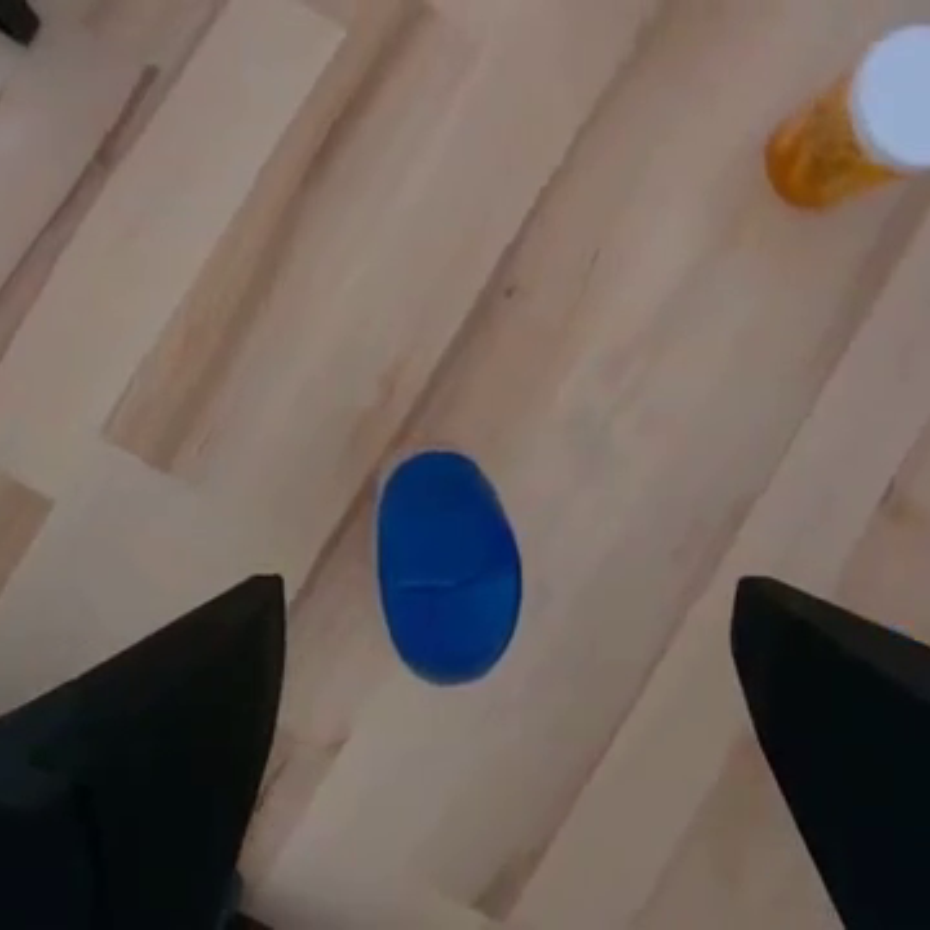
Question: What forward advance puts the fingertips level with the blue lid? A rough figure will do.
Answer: That'd be 0.11 m.

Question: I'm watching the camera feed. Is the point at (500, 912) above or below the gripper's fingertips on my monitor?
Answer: The point at (500, 912) appears below the gripper's fingertips in the picture.

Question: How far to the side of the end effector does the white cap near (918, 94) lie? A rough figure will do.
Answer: Roughly 0.14 m to the right for the white cap near (918, 94).

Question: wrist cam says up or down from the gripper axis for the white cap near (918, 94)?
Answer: The gripper should go up.

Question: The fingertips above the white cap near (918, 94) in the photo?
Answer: No.

